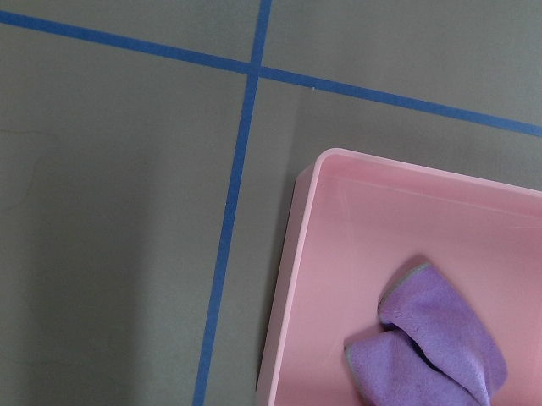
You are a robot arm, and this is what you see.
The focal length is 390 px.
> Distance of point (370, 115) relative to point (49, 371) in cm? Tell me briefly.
Point (49, 371) and point (370, 115) sit about 37.0 cm from each other.
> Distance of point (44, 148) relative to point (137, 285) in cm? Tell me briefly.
Point (137, 285) and point (44, 148) sit about 14.2 cm from each other.
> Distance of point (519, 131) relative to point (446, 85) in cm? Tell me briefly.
Point (446, 85) and point (519, 131) sit about 9.1 cm from each other.
